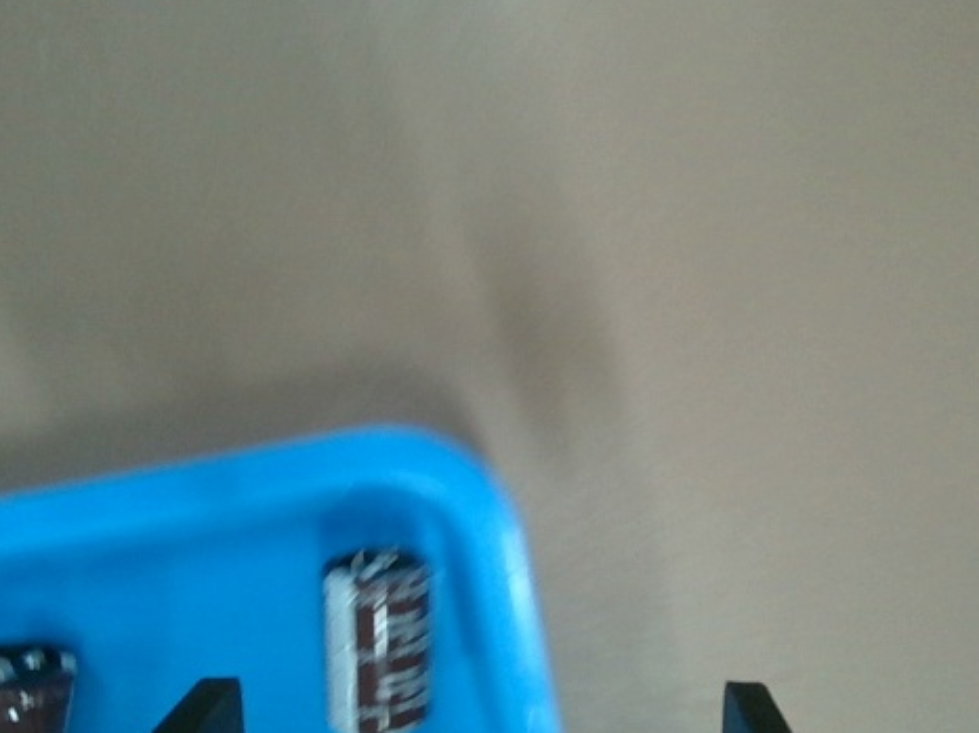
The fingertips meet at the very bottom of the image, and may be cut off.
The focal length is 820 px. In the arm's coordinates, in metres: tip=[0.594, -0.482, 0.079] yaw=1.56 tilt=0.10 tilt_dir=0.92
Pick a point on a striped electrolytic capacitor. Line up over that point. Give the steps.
Striped electrolytic capacitor: pixel (383, 643)
Where the gripper would land: (478, 627)
Gap right in the picture ≈ -0.024 m
Gap up in the picture ≈ -0.001 m
Picture right, in the arm's axes = (cos(yaw), sin(yaw)) = (cos(1.56), sin(1.56)) = (0.011, 1.000)
Picture up, in the arm's axes = (-sin(yaw), cos(yaw)) = (-1.000, 0.011)
Move = gap right × picture right + gap up × picture up = -0.024 × (0.011, 1.000) + (-0.001) × (-1.000, 0.011) = (0.001, -0.024) m
New position = tip + move = (0.594, -0.482) + (0.001, -0.024) = (0.595, -0.506) m
Distance to move = √(0.001² + (-0.024)²) = 0.024 m
Already lined up (within 0.02 m)? 0.024 ≥ 0.02, so no
